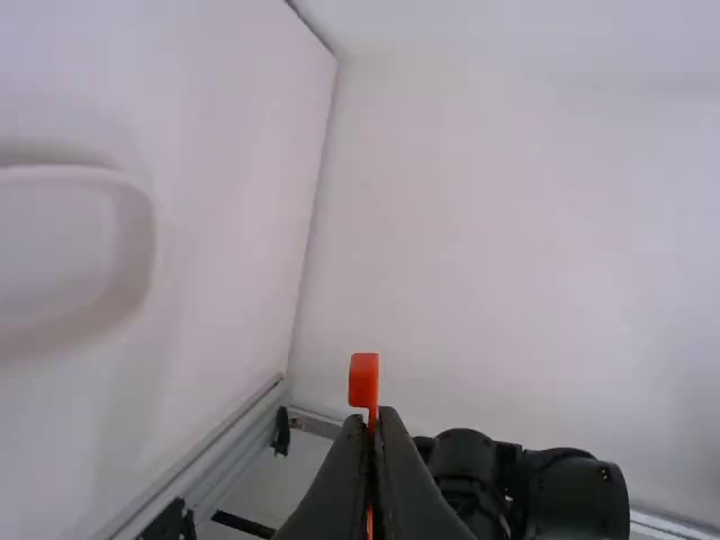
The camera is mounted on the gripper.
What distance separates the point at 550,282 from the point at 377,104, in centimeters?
51.3
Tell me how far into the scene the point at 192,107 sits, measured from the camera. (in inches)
19.1
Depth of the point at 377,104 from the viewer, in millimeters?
909
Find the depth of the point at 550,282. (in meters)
0.894
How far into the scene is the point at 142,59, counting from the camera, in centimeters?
39.9
